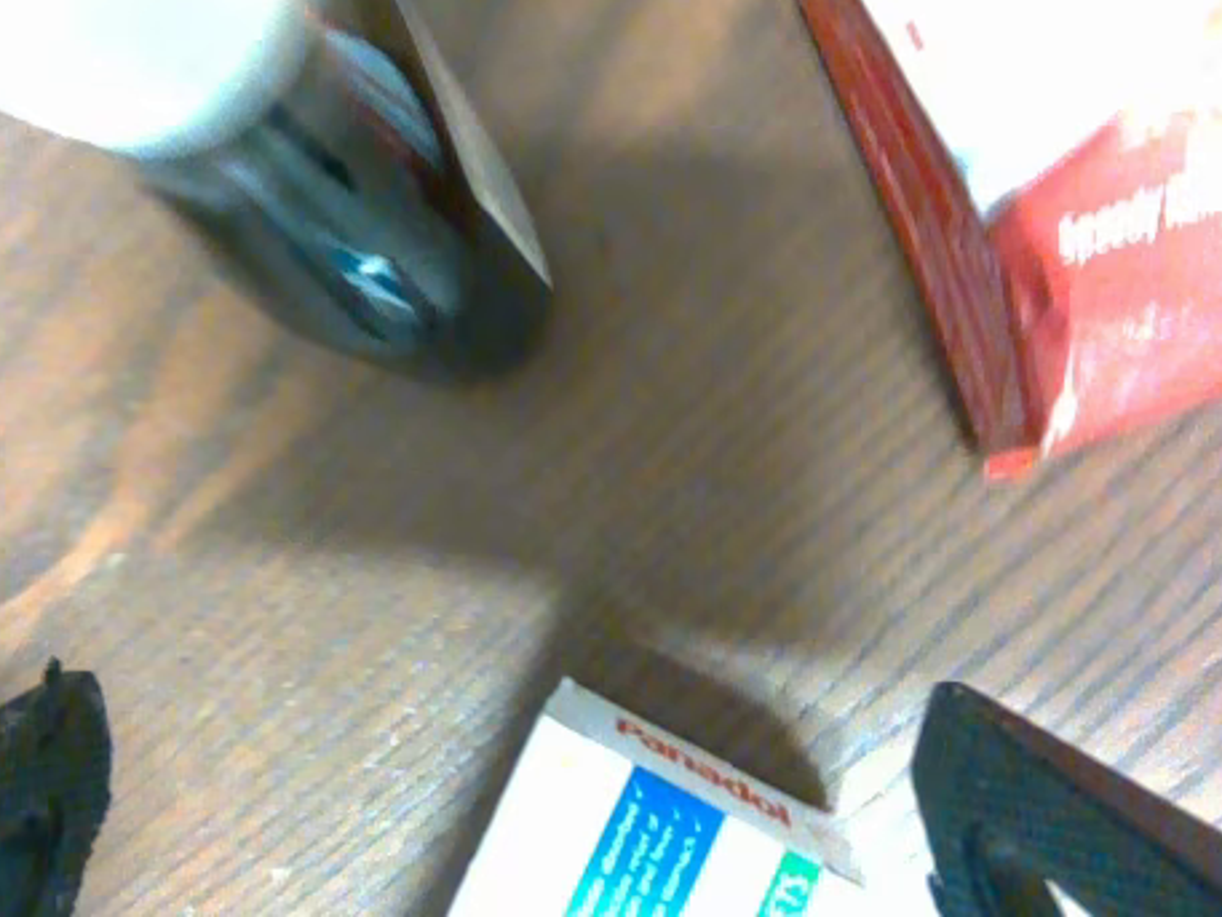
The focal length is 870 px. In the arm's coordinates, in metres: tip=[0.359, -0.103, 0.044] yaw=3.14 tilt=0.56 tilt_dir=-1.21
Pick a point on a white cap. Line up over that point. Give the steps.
White cap: at (102, 30)
Where the gripper would land: (570, 678)
Offset right in the picture ≈ -0.016 m
Offset up in the picture ≈ 0.057 m
Picture right, in the arm's axes = (cos(yaw), sin(yaw)) = (cos(3.14), sin(3.14)) = (-1.000, 0.002)
Picture up, in the arm's axes = (-sin(yaw), cos(yaw)) = (-0.002, -1.000)
Move = offset right · picture right + offset up · picture up = -0.016 · (-1.000, 0.002) + 0.057 · (-0.002, -1.000) = (0.016, -0.057) m
New position = tip + move = (0.359, -0.103) + (0.016, -0.057) = (0.375, -0.160) m
Distance to move = √(0.016² + (-0.057)²) = 0.059 m
Lined up before moving (within 0.02 m)? 0.059 ≥ 0.02, so no
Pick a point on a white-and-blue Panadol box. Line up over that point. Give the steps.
White-and-blue Panadol box: at (693, 832)
Where the gripper would land: (570, 678)
Offset right in the picture ≈ 0.019 m
Offset up in the picture ≈ -0.017 m
Picture right, in the arm's axes = (cos(yaw), sin(yaw)) = (cos(3.14), sin(3.14)) = (-1.000, 0.002)
Picture up, in the arm's axes = (-sin(yaw), cos(yaw)) = (-0.002, -1.000)
Move = offset right · picture right + offset up · picture up = 0.019 · (-1.000, 0.002) + (-0.017) · (-0.002, -1.000) = (-0.019, 0.017) m
New position = tip + move = (0.359, -0.103) + (-0.019, 0.017) = (0.340, -0.086) m
Distance to move = √((-0.019)² + 0.017²) = 0.025 m
Lined up before moving (within 0.02 m)? 0.025 ≥ 0.02, so no
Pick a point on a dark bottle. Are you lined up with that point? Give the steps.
Dark bottle: at (364, 223)
Where the gripper would land: (570, 678)
Offset right in the picture ≈ -0.011 m
Offset up in the picture ≈ 0.055 m
Picture right, in the arm's axes = (cos(yaw), sin(yaw)) = (cos(3.14), sin(3.14)) = (-1.000, 0.002)
Picture up, in the arm's axes = (-sin(yaw), cos(yaw)) = (-0.002, -1.000)
Move = offset right · picture right + offset up · picture up = -0.011 · (-1.000, 0.002) + 0.055 · (-0.002, -1.000) = (0.011, -0.055) m
New position = tip + move = (0.359, -0.103) + (0.011, -0.055) = (0.370, -0.158) m
Distance to move = √(0.011² + (-0.055)²) = 0.056 m
Lined up (within 0.02 m)? 0.056 ≥ 0.02, so no
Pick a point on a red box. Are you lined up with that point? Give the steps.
Red box: at (1054, 196)
Where the gripper would land: (570, 678)
Offset right in the picture ≈ 0.065 m
Offset up in the picture ≈ 0.066 m
Picture right, in the arm's axes = (cos(yaw), sin(yaw)) = (cos(3.14), sin(3.14)) = (-1.000, 0.002)
Picture up, in the arm's axes = (-sin(yaw), cos(yaw)) = (-0.002, -1.000)
Move = offset right · picture right + offset up · picture up = 0.065 · (-1.000, 0.002) + 0.066 · (-0.002, -1.000) = (-0.065, -0.066) m
New position = tip + move = (0.359, -0.103) + (-0.065, -0.066) = (0.294, -0.169) m
Distance to move = √((-0.065)² + (-0.066)²) = 0.093 m
Lined up (within 0.02 m)? 0.093 ≥ 0.02, so no
